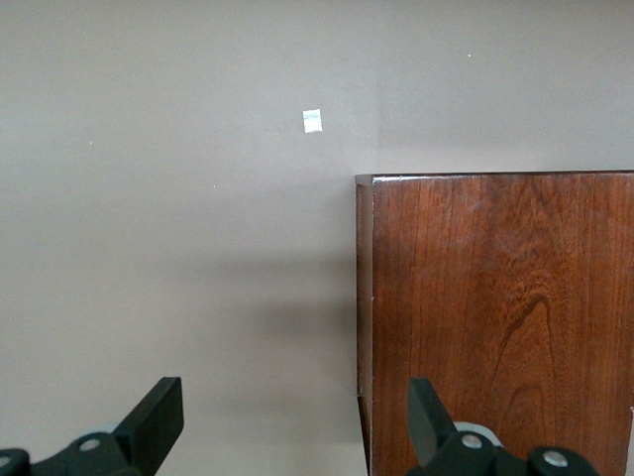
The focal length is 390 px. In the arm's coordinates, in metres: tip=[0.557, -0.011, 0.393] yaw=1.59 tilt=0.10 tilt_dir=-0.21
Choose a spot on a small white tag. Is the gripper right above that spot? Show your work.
Small white tag: pixel (311, 116)
Spot straight below the gripper: (319, 233)
Error right in the picture: about -0.008 m
Error up in the picture: about 0.163 m
Picture right, in the arm's axes = (cos(yaw), sin(yaw)) = (cos(1.59), sin(1.59)) = (-0.019, 1.000)
Picture up, in the arm's axes = (-sin(yaw), cos(yaw)) = (-1.000, -0.019)
Move = error right * picture right + error up * picture up = -0.008 * (-0.019, 1.000) + 0.163 * (-1.000, -0.019) = (-0.163, -0.011) m
New position = tip + move = (0.557, -0.011) + (-0.163, -0.011) = (0.394, -0.022) m
Length of the move = sqrt((-0.163)^2 + (-0.011)^2) = 0.163 m
Lined up (within 0.02 m)? 0.163 >= 0.02, so no
